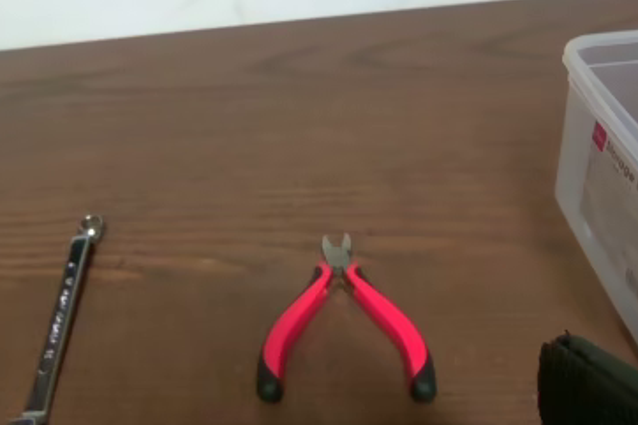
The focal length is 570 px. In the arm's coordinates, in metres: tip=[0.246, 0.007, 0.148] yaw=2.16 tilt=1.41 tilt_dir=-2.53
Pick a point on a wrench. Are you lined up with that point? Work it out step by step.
Wrench: at (51, 344)
Where the gripper would land if lowered vertically: below the image
Error right in the image: about -0.129 m
Error up in the image: about 0.128 m
Image right, in the arm's axes = (cos(yaw), sin(yaw)) = (cos(2.16), sin(2.16)) = (-0.556, 0.831)
Image up, in the arm's axes = (-sin(yaw), cos(yaw)) = (-0.831, -0.556)
Move = error right * image right + error up * image up = -0.129 * (-0.556, 0.831) + 0.128 * (-0.831, -0.556) = (-0.035, -0.178) m
New position = tip + move = (0.246, 0.007) + (-0.035, -0.178) = (0.211, -0.171) m
Length of the move = sqrt((-0.035)^2 + (-0.178)^2) = 0.181 m
Lined up (within 0.02 m)? 0.181 >= 0.02, so no
